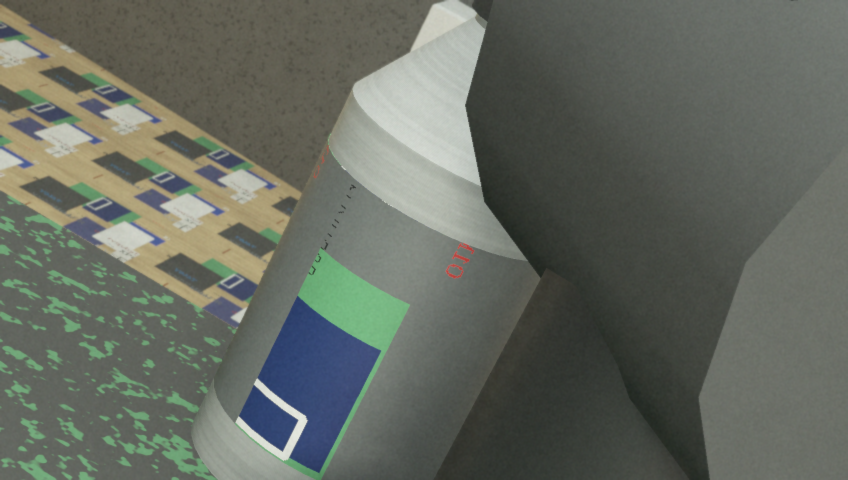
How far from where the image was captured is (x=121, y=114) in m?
2.893

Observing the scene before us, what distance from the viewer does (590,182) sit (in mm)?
321

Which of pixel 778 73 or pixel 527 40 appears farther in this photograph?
pixel 527 40

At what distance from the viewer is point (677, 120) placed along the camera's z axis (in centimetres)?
30.1

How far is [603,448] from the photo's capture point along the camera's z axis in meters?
0.325

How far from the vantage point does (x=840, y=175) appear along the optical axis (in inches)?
10.62

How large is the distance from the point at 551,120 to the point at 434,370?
0.122m

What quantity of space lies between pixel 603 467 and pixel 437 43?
15.1 cm

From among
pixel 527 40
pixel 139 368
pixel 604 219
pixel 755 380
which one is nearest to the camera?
pixel 755 380

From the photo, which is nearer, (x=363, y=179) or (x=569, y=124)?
(x=569, y=124)

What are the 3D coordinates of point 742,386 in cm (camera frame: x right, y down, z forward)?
(4.9, 2.2, 28.3)

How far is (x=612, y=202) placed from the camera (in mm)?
313

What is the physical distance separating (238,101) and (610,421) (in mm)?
2675

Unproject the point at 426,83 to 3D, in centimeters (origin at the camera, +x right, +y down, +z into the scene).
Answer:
(0.1, -3.7, 43.6)

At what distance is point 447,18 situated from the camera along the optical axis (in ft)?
8.893

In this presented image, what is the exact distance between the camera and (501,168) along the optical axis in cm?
36.2
